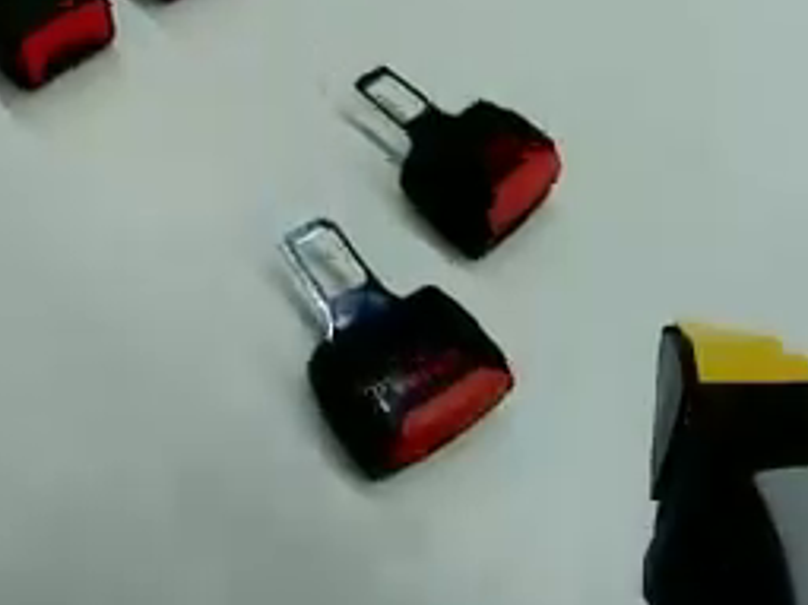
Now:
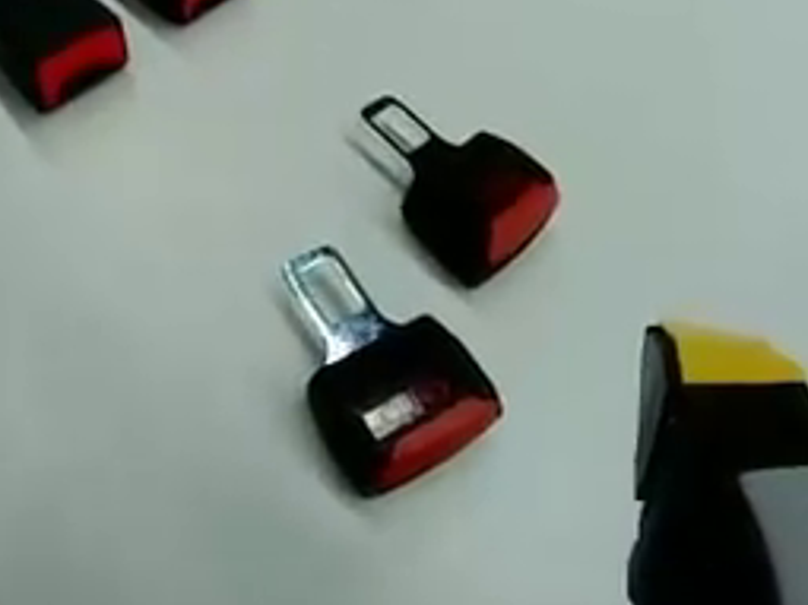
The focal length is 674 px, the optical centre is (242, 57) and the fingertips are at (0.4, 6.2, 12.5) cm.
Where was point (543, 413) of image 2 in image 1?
[555, 383]
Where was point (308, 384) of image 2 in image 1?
[310, 361]
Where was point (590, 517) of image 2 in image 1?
[611, 492]
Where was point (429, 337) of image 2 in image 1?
[435, 308]
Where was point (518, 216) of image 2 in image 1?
[519, 186]
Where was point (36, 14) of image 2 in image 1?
out of view
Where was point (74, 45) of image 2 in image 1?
[59, 22]
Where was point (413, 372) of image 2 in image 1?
[419, 344]
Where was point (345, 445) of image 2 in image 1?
[351, 424]
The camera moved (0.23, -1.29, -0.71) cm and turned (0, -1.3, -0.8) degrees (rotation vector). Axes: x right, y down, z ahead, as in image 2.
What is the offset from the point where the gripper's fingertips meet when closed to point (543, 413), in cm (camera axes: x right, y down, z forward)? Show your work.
Match in image 1: (555, 383)
Lens distortion: too large to triangulate
Depth by eye ≈ 20.8 cm
Right of the camera ≈ 11.2 cm
Down from the camera ≈ 13.3 cm
Offset = (right, down, depth) − fingertips = (11.2, 13.3, 20.8) − (0.4, 6.2, 12.5) = (10.8, 7.1, 8.3) cm
Would closing now pinch that exact spot? no
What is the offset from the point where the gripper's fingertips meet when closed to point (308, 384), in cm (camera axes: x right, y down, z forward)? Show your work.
Match in image 1: (310, 361)
Lens distortion: too large to triangulate
Depth by eye ≈ 20.5 cm
Right of the camera ≈ 2.2 cm
Down from the camera ≈ 10.9 cm
Offset = (right, down, depth) − fingertips = (2.2, 10.9, 20.5) − (0.4, 6.2, 12.5) = (1.8, 4.7, 8.0) cm
Would closing now pinch that exact spot? no
